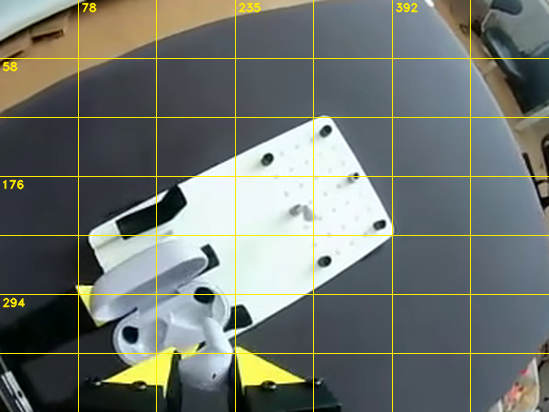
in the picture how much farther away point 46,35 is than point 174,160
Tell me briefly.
74.3 cm more distance.

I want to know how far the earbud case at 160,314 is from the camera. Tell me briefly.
Roughly 11.9 cm from the viewpoint.

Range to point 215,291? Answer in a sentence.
Its depth is about 12.8 cm.

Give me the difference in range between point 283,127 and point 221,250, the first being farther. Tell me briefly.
Roughly 5.2 cm farther from the camera.

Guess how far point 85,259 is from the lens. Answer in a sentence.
The camera is 29.2 cm from point 85,259.

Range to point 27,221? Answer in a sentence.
The depth is 28.4 cm.

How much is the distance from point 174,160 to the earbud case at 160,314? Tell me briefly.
Approximately 24.3 cm.

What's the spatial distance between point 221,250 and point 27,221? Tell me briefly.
Around 21.3 cm, point to point.

